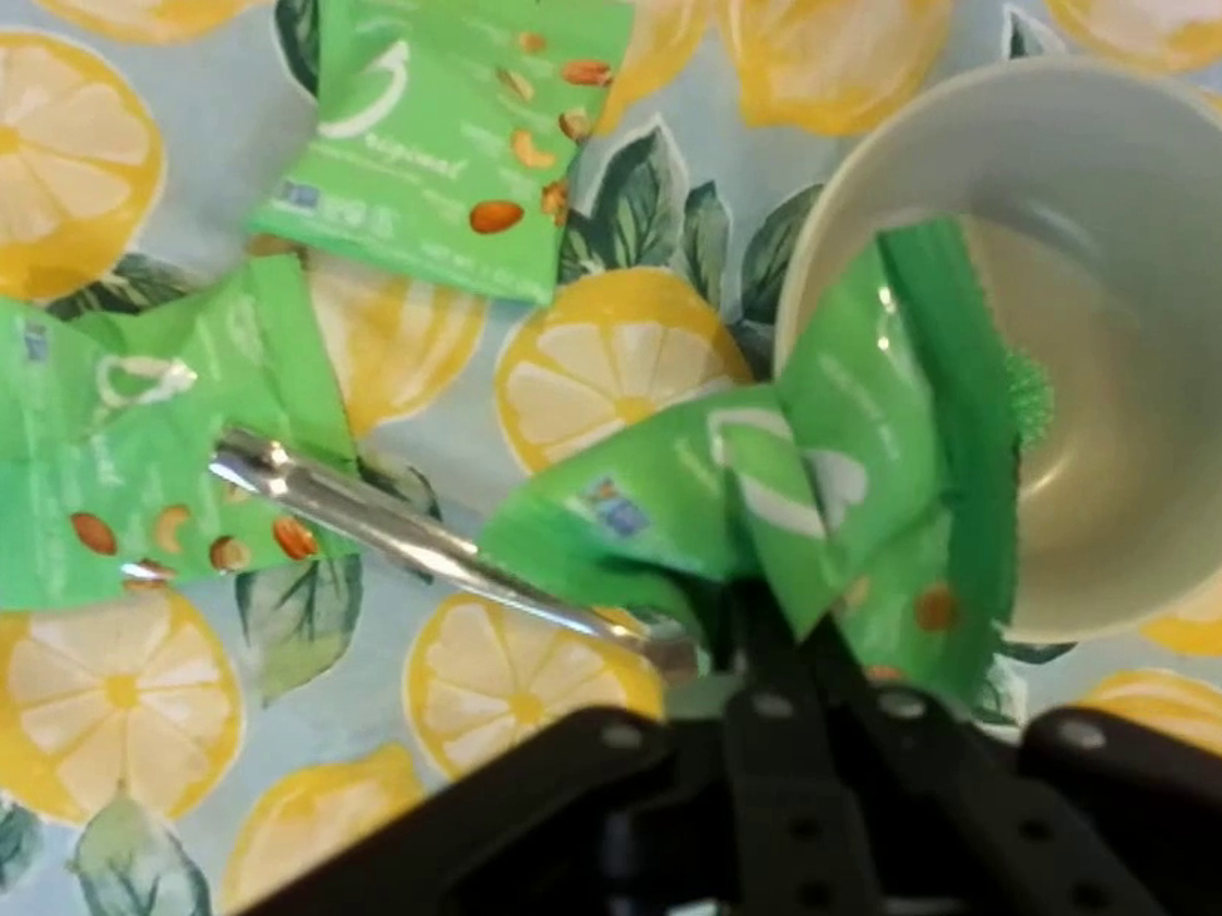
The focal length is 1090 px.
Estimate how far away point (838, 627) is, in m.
0.150
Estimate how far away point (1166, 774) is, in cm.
11.2
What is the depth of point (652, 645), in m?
0.331
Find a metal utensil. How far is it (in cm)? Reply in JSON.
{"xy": [324, 495], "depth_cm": 31.1}
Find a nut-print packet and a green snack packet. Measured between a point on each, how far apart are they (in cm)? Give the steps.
Nut-print packet: pixel (820, 484), depth ~ 15.2 cm
Green snack packet: pixel (107, 395), depth ~ 28.8 cm
Gap in the image plane ~ 16.2 cm
Depth gap = 28.8 - 15.2 = 13.6 cm
Total distance = sqrt(gap in the image plane**2 + depth gap**2) = sqrt(16.2**2 + 13.6**2) = 21.2 cm
